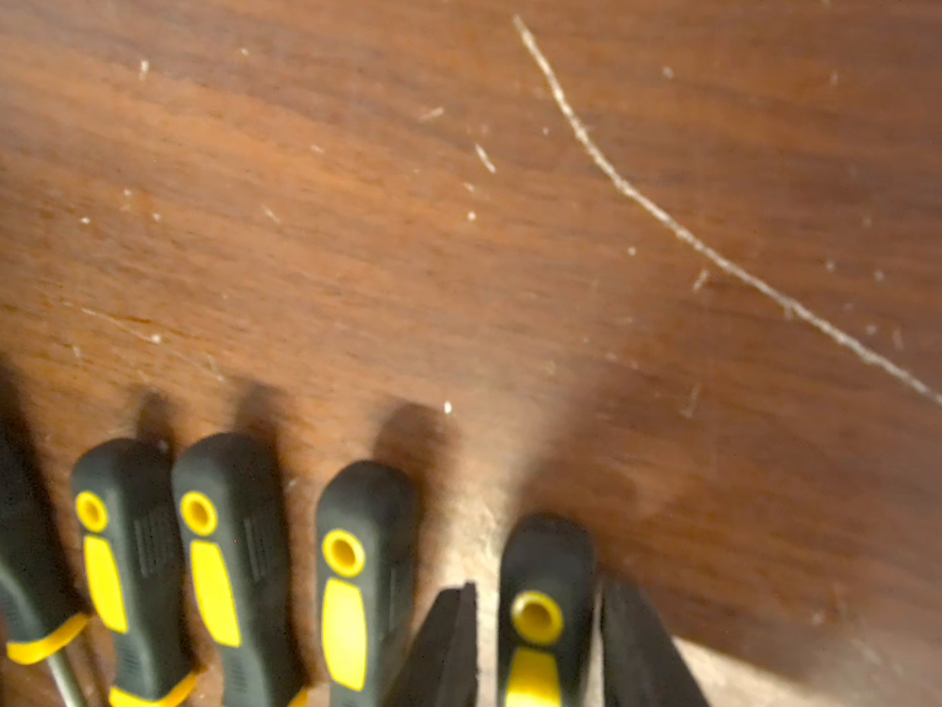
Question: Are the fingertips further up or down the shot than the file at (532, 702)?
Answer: up

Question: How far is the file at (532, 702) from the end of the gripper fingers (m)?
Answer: 0.011 m

